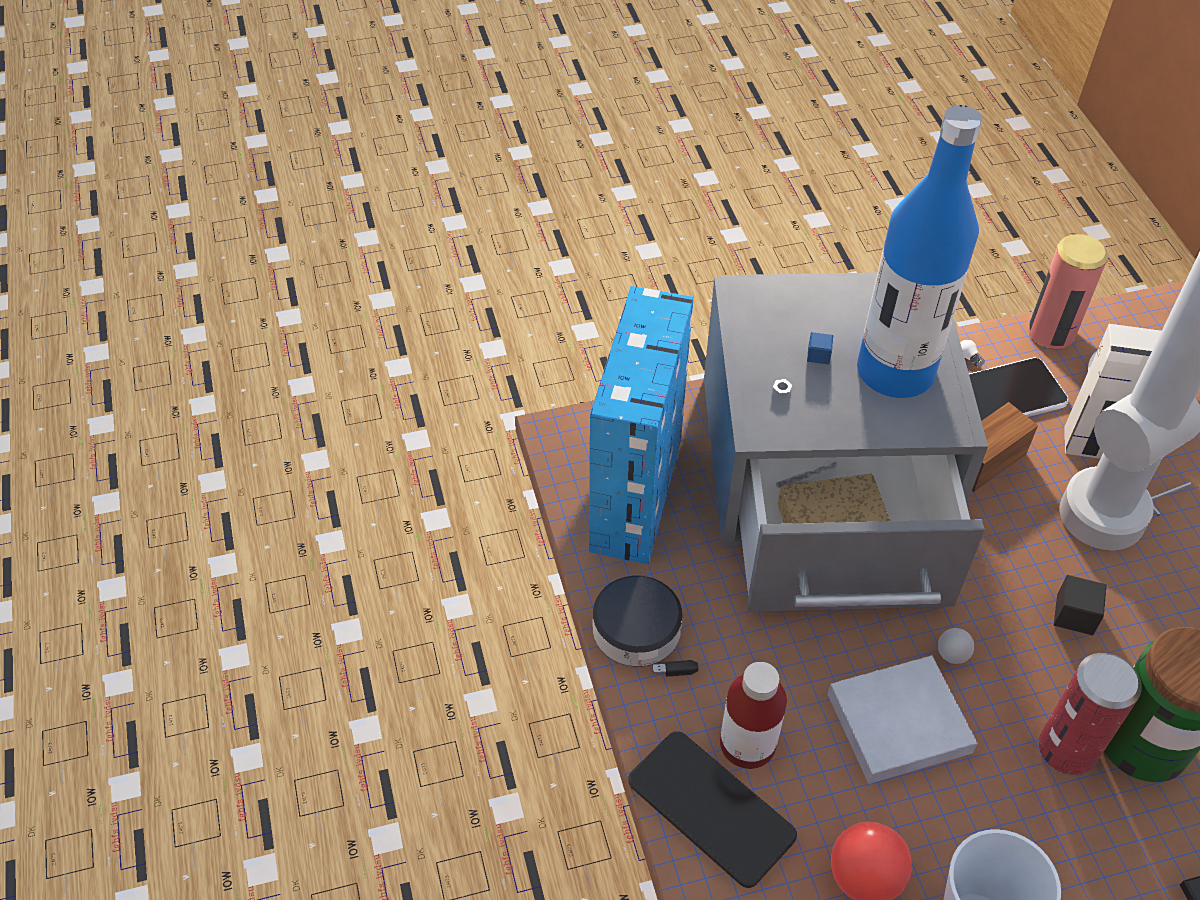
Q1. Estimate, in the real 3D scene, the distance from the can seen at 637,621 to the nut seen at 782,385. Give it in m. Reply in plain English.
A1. About 0.26 m.

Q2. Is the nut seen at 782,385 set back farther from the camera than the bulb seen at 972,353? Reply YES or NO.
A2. NO

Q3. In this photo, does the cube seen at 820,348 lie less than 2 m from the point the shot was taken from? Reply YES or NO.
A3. YES

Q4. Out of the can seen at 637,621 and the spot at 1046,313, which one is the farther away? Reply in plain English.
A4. That would be the spot at 1046,313.

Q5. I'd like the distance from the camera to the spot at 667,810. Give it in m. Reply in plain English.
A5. 1.22 m or so.

